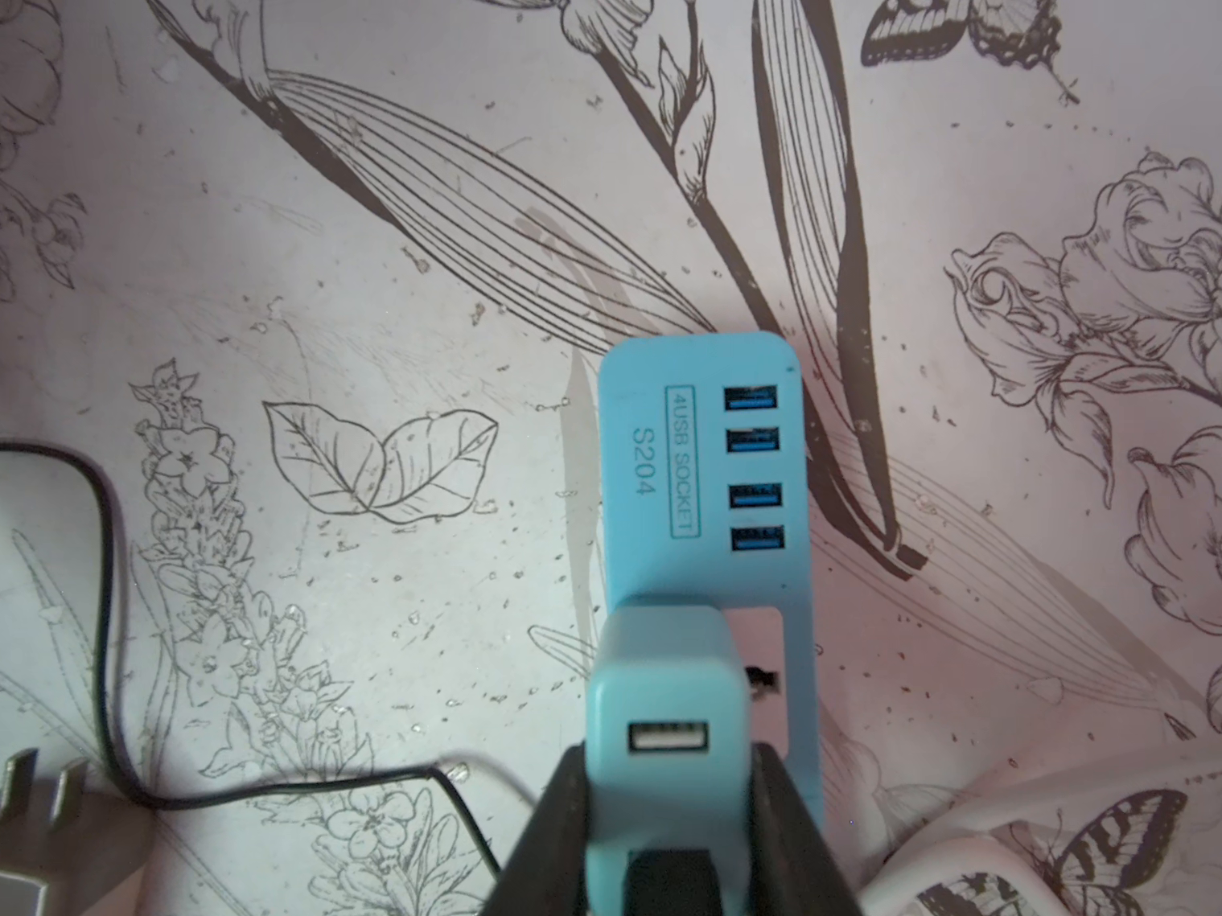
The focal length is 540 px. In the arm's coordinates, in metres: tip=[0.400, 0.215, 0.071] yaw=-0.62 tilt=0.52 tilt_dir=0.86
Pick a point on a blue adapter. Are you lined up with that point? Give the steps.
Blue adapter: at (666, 691)
Where the gripper would land: (671, 779)
Gap right in the picture ≈ -0.002 m
Gap up in the picture ≈ 0.018 m
Picture right, in the arm's axes = (cos(yaw), sin(yaw)) = (cos(-0.62), sin(-0.62)) = (0.814, -0.581)
Picture up, in the arm's axes = (-sin(yaw), cos(yaw)) = (0.581, 0.814)
Move = gap right × picture right + gap up × picture up = -0.002 × (0.814, -0.581) + 0.018 × (0.581, 0.814) = (0.009, 0.016) m
New position = tip + move = (0.400, 0.215) + (0.009, 0.016) = (0.409, 0.231) m
Distance to move = √(0.009² + 0.016²) = 0.018 m
Lined up (within 0.02 m)? 0.018 < 0.02, so yes
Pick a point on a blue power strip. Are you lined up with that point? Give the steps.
Blue power strip: at (703, 482)
Where the gripper would land: (671, 779)
Gap right in the picture ≈ 0.008 m
Gap up in the picture ≈ 0.050 m
Picture right, in the arm's axes = (cos(yaw), sin(yaw)) = (cos(-0.62), sin(-0.62)) = (0.814, -0.581)
Picture up, in the arm's axes = (-sin(yaw), cos(yaw)) = (0.581, 0.814)
Move = gap right × picture right + gap up × picture up = 0.008 × (0.814, -0.581) + 0.050 × (0.581, 0.814) = (0.036, 0.036) m
New position = tip + move = (0.400, 0.215) + (0.036, 0.036) = (0.436, 0.251) m
Distance to move = √(0.036² + 0.036²) = 0.051 m
Lined up (within 0.02 m)? 0.051 ≥ 0.02, so no
